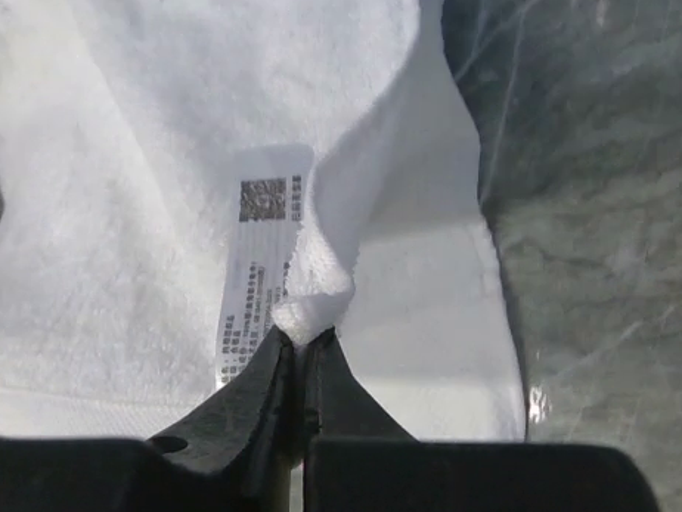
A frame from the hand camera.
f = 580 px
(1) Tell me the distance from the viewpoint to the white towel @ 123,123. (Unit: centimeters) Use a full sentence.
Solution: Seen from the camera, the white towel @ 123,123 lies at a depth of 38 centimeters.
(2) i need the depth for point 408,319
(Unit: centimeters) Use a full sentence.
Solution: From the lens, point 408,319 is about 30 centimeters away.
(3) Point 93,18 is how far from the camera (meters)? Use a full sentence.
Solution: Measured from the camera, point 93,18 is 0.38 meters away.
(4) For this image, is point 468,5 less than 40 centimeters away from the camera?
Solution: yes
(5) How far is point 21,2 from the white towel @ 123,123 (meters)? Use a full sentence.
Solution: From point 21,2 to the white towel @ 123,123 it is 0.13 meters.
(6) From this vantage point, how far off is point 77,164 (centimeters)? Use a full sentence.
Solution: Point 77,164 appears at a camera distance of 40 centimeters.
